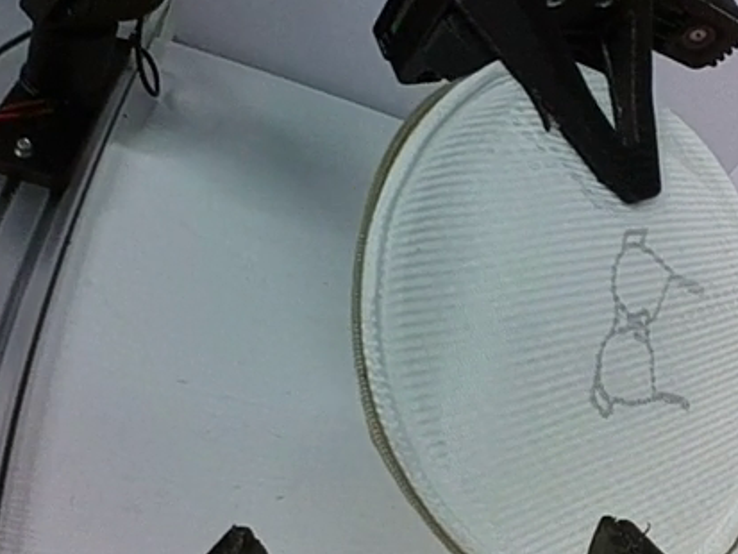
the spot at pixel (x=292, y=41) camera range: 595 millimeters
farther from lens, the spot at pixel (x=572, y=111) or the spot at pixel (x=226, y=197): The spot at pixel (x=226, y=197)
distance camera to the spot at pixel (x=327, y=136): 566 millimeters
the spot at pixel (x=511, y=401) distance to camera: 137 millimeters
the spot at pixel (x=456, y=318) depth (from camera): 136 millimeters
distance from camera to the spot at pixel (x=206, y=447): 303 millimeters
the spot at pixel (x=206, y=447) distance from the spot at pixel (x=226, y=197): 204 millimeters
